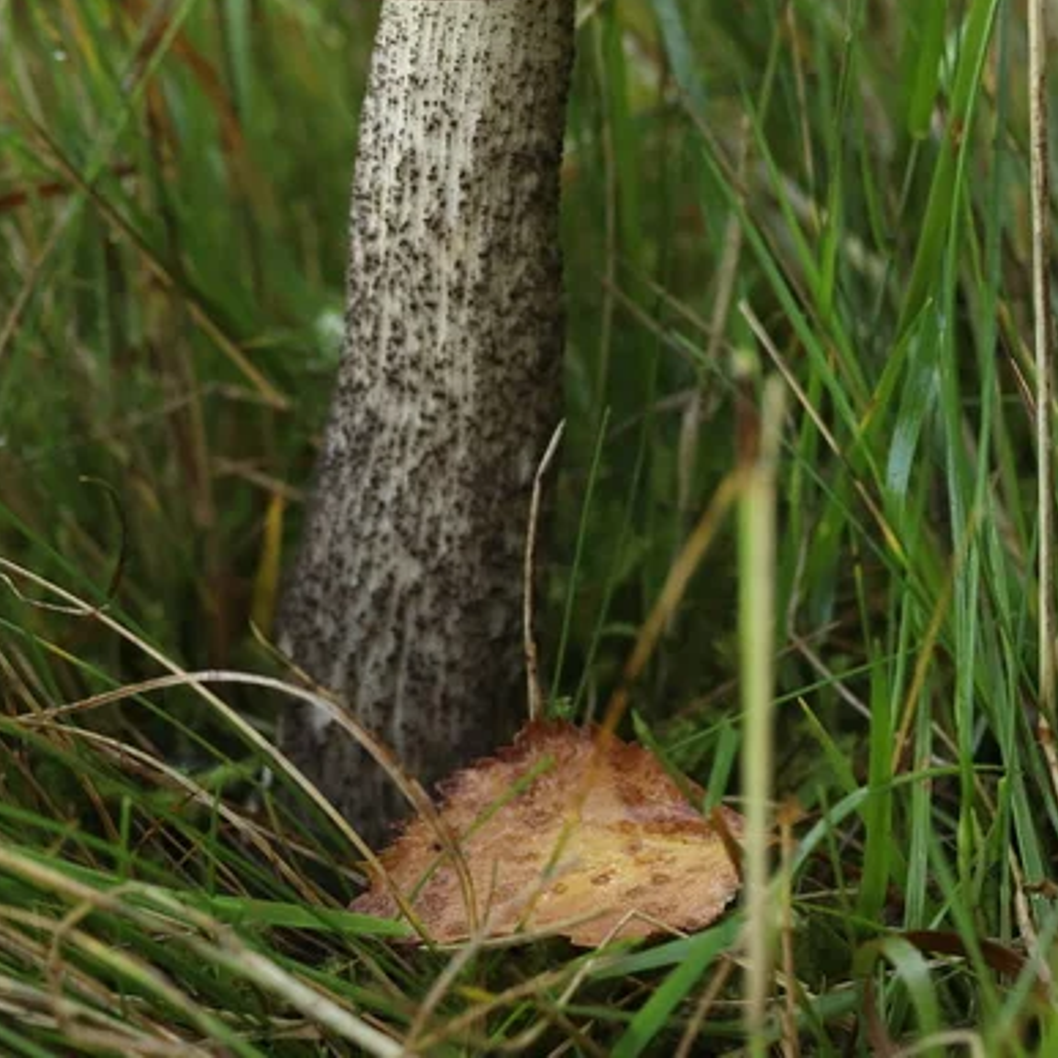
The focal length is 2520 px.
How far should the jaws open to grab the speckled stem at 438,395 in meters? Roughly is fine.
0.03 m.
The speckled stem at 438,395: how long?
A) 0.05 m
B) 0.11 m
B
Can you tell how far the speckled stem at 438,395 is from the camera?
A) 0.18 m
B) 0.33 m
B
